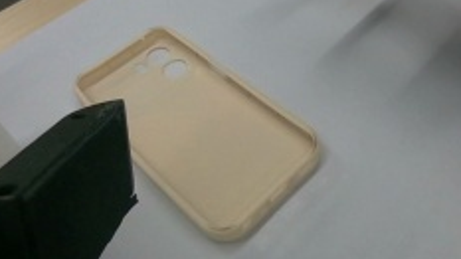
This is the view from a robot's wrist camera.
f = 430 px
Measured across, the beige case comes to 0.083 meters.
Relative to the camera, the beige case sits at a depth of 0.253 meters.
